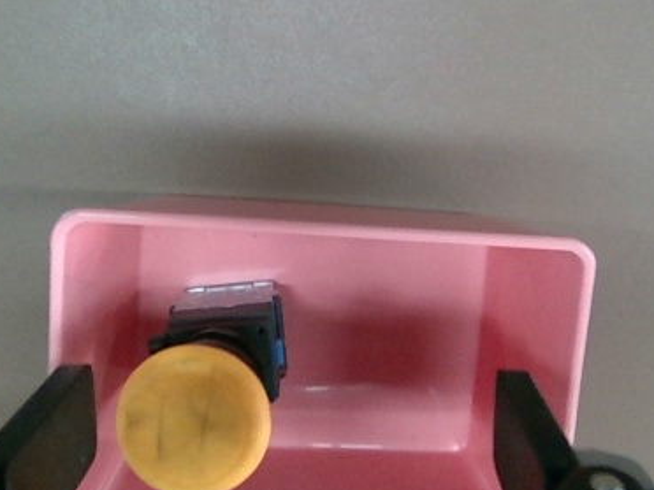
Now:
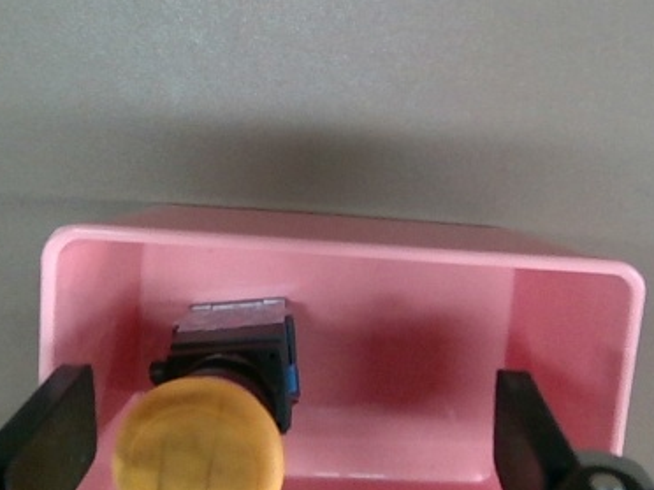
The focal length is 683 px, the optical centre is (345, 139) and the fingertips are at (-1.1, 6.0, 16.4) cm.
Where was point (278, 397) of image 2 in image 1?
[267, 368]
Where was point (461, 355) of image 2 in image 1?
[439, 332]
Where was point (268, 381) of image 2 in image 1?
[257, 354]
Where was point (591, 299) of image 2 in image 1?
[550, 274]
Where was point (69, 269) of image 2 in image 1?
[75, 251]
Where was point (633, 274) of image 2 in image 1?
[585, 250]
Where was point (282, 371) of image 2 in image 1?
[270, 345]
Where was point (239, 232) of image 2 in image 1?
[230, 215]
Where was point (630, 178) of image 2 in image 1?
[593, 167]
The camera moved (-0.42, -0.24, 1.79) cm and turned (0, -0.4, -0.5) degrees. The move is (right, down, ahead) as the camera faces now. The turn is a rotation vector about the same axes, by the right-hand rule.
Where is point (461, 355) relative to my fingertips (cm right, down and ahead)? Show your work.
Match in image 1: (439, 332)
Lens distortion: small
With the camera's turn undone = (439, 332) rotated by (0, 0.4, 0.5) degrees = (442, 333)
Parallax in y = 333 − 355 = -22 px
Pixels from centre = 333 − 139 = 194 px
Depth = (focal length × move down − pixels from centre × move ahead) ÷ parallax = (683 × (-0.24) − 194 × 1.79) ÷ (-22) = (-163.92 − 347.26) ÷ (-22) = -511.18 ÷ (-22) = 23.2 cm
Right of the camera = (x − centre x) × depth ÷ focal length = (461 − 345) × 23.2 ÷ 683 = 3.9 cm
Down from the camera = (y − centre y) × depth ÷ focal length = (355 − 139) × 23.2 ÷ 683 = 7.3 cm
Offset = (right, down, depth) − fingertips = (3.9, 7.3, 23.2) − (-1.1, 6.0, 16.4) = (5.0, 1.3, 6.8) cm
Between the fingers? no
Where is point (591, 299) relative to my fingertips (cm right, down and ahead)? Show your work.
Match in image 1: (550, 274)
Lens distortion: small
With the camera's turn undone = (550, 274) rotated by (0, 0.4, 0.5) degrees = (554, 276)
Parallax in x = 554 − 591 = -37 px
Pixels from centre = 554 − 345 = 209 px
Depth = (focal length × move right − pixels from centre × move ahead) ÷ parallax = (683 × (-0.42) − 209 × 1.79) ÷ (-37) = (-286.86 − 374.11) ÷ (-37) = -660.97 ÷ (-37) = 17.9 cm
Right of the camera = (x − centre x) × depth ÷ focal length = (591 − 345) × 17.9 ÷ 683 = 6.4 cm
Down from the camera = (y − centre y) × depth ÷ focal length = (299 − 139) × 17.9 ÷ 683 = 4.2 cm
Offset = (right, down, depth) − fingertips = (6.4, 4.2, 17.9) − (-1.1, 6.0, 16.4) = (7.5, -1.8, 1.5) cm
Between the fingers? no
